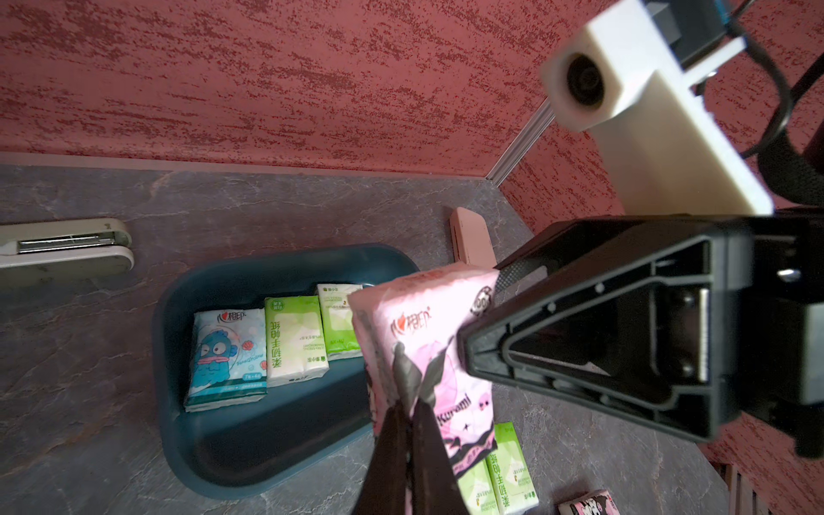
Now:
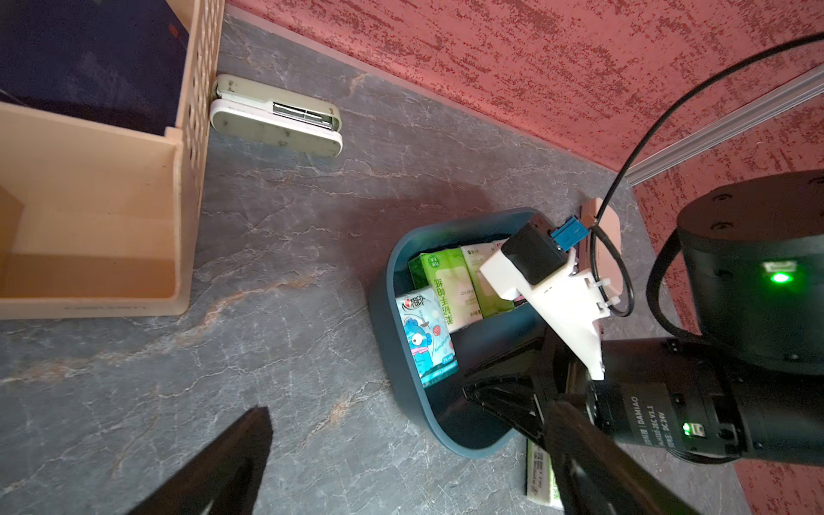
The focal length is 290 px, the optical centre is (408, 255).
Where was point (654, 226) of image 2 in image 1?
[527, 211]
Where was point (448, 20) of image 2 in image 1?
[244, 102]
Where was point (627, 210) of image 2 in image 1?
[497, 207]
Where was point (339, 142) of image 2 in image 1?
[123, 254]
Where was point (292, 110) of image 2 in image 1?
[51, 241]
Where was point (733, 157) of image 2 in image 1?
[557, 138]
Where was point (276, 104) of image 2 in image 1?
[23, 242]
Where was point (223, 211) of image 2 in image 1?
out of view
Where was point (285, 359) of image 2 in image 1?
out of view
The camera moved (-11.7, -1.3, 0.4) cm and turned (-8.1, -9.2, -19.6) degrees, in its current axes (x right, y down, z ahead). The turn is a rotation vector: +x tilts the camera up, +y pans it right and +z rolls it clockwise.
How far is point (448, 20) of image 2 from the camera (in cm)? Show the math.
Same point in image 1: (244, 102)
Lens distortion: small, but non-square pixels can throw off triangulation
Depth by eye: about 35.3 cm
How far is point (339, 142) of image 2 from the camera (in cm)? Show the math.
Same point in image 1: (123, 254)
Lens distortion: small
Without the rotation = (123, 254) rotated by (8.1, 9.2, 19.6) degrees = (216, 137)
Shift in x = 216 - 339 = -123 px
Pixels from centre = 216 - 408 = -192 px
Depth = (focal length * move right - pixels from centre * move ahead) / shift = (290 * (-11.7) - (-192) * 0.4) / (-123) = (-3393 - (-76.8)) / (-123) = -3316.2 / (-123) = 27.0 cm
